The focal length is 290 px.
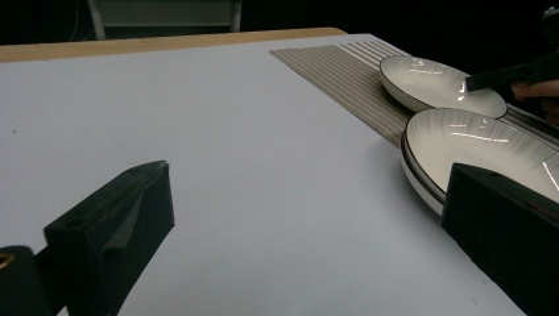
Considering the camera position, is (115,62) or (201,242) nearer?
(201,242)

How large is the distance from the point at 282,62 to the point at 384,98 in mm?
161

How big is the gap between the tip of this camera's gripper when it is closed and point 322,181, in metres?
0.153

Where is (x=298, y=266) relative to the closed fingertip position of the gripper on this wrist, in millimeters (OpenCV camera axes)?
(3, 67, 82)

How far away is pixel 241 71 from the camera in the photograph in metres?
0.396

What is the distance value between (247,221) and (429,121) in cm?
23.0

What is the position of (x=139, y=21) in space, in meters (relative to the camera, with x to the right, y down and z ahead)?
(-0.739, -0.718, 1.492)

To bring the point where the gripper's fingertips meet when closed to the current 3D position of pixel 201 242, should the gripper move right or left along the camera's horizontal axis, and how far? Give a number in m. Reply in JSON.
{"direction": "left", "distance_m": 0.063}

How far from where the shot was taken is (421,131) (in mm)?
305

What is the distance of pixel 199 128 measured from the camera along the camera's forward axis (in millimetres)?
288

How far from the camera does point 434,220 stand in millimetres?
251

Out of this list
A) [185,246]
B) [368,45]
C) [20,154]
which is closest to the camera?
[185,246]

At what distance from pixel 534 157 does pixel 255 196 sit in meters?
0.299

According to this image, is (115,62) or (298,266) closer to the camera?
(298,266)

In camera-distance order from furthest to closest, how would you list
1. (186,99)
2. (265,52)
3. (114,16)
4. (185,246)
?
1. (114,16)
2. (265,52)
3. (186,99)
4. (185,246)

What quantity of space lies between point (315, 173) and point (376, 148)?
9.2 centimetres

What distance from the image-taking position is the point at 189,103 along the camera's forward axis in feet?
1.039

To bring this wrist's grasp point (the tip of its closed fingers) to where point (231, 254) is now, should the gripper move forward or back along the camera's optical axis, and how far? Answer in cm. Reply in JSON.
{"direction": "forward", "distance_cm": 7.9}

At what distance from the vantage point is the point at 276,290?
18.0cm

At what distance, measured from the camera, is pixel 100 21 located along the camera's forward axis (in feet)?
4.499

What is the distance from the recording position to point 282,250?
0.202 metres

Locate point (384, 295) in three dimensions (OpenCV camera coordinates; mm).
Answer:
(70, 92, 191)

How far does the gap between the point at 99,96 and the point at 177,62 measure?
0.394ft

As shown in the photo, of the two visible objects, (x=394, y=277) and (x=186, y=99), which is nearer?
(x=394, y=277)

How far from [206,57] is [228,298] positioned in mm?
340

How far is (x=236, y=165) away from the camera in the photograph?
0.259 metres

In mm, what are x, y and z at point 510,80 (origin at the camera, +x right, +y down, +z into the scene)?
(325, -109, 399)
